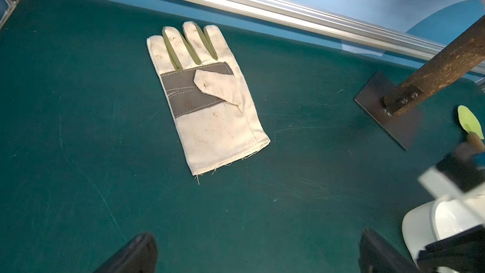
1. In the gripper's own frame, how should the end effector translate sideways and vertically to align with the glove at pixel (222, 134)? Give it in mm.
52 millimetres to the left; 77 millimetres down
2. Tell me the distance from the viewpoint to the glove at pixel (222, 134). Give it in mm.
308 millimetres
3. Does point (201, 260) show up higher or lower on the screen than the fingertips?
lower
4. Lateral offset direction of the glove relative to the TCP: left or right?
left
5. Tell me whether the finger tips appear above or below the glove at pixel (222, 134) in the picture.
below
